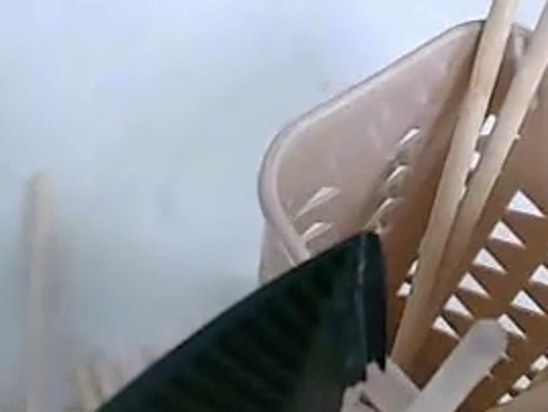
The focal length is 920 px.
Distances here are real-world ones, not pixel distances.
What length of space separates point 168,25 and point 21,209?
0.296ft

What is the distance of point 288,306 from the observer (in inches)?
4.52

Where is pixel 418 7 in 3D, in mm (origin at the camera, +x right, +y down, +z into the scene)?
(60, -84, 381)

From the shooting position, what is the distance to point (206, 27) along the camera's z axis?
367 mm

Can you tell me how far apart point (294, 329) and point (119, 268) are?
0.22m

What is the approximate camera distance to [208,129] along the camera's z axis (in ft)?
1.14

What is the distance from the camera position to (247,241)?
0.33 metres

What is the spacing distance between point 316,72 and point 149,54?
0.06 meters

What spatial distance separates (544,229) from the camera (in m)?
0.22

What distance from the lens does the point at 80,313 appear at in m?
0.31

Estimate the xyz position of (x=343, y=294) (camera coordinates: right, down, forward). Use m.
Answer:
(0.009, 0.011, 0.117)

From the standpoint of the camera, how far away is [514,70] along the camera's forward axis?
8.11 inches

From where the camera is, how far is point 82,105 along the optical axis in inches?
13.66

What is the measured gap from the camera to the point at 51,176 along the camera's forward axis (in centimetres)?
33.4

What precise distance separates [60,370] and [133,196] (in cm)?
6.3

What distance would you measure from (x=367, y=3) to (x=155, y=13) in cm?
8.5

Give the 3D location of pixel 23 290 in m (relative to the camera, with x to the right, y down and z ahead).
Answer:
(-0.078, 0.026, 0.315)
